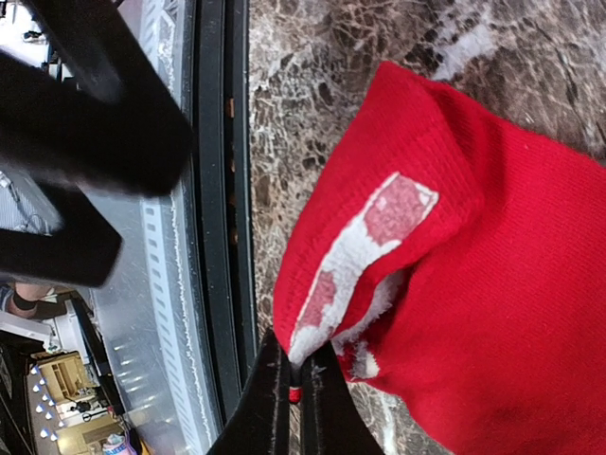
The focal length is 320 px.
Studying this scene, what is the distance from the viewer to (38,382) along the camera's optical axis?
8.611 feet

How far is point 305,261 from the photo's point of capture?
0.065m

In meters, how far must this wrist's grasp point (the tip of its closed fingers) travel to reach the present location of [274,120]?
0.076

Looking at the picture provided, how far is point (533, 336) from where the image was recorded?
53mm

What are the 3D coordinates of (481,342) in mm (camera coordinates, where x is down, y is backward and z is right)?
(25, -60, 41)

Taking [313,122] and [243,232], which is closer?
[313,122]

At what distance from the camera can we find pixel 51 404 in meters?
2.573

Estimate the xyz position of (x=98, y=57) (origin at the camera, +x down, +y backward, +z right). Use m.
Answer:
(-0.024, -0.036, -0.028)

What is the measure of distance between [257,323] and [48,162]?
12.1 centimetres

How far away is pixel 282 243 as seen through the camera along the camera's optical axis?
11.8cm

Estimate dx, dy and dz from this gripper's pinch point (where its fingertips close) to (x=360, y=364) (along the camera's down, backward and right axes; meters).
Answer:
(0.007, -0.001, 0.017)

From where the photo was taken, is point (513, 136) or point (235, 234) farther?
point (235, 234)

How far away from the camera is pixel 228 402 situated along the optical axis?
0.174 m

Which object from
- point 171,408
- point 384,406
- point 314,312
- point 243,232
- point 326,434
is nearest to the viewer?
point 326,434

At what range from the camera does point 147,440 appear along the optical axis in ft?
1.486

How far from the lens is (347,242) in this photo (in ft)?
0.197

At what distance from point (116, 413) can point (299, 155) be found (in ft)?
2.459

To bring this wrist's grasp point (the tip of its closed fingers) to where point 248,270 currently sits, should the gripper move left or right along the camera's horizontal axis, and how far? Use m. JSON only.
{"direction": "left", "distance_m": 0.020}

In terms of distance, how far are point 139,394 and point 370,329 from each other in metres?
0.419

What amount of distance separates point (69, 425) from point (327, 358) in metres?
4.138

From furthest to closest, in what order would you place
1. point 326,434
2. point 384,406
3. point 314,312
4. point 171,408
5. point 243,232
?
point 171,408 > point 243,232 > point 384,406 > point 314,312 > point 326,434

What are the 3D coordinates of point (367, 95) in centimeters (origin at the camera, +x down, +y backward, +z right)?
(-2.7, -6.1, 1.5)

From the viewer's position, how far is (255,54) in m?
0.114

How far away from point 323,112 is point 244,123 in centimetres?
4.1

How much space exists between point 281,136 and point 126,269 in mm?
233

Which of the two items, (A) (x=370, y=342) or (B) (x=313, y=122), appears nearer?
(A) (x=370, y=342)

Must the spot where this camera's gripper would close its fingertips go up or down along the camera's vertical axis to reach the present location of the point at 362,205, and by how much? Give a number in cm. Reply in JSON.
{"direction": "up", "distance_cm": 3.4}
